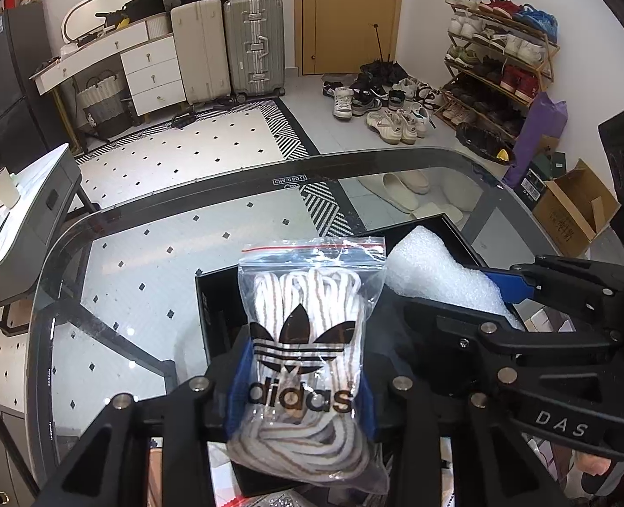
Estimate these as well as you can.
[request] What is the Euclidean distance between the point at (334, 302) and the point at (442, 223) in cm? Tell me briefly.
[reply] The point at (334, 302) and the point at (442, 223) are 11.9 cm apart.
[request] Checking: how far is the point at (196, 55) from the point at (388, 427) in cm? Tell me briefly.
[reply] The straight-line distance between the point at (196, 55) and the point at (388, 427) is 176.4 cm.
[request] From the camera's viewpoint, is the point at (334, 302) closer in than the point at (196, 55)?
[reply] yes
